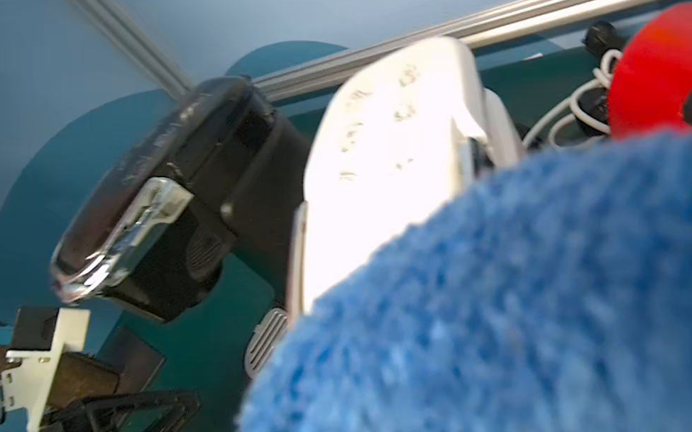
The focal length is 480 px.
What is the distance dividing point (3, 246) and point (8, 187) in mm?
78

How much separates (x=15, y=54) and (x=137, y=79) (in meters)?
0.169

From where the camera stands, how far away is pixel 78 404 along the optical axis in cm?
39.9

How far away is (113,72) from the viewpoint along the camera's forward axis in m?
0.884

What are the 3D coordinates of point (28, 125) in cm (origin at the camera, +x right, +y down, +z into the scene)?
(-45.1, -12.0, 79.5)

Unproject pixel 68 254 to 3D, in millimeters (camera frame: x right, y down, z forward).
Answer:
(-200, 28, 396)

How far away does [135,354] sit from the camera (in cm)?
71.3

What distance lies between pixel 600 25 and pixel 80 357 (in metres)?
0.601

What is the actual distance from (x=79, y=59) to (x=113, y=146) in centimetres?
13.2

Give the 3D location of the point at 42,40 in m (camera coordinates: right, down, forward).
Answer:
(-0.440, -0.242, 0.811)

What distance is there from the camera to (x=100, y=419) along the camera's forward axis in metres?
0.396

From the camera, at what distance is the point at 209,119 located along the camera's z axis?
402 mm

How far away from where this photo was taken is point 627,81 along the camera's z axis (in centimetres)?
24.6

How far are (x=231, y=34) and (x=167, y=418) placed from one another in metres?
0.563

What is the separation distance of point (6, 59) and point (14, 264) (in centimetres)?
27.2

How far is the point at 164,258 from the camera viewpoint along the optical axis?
1.285 feet

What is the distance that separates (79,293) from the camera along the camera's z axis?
37.3 cm

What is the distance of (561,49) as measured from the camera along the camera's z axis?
1.847 ft
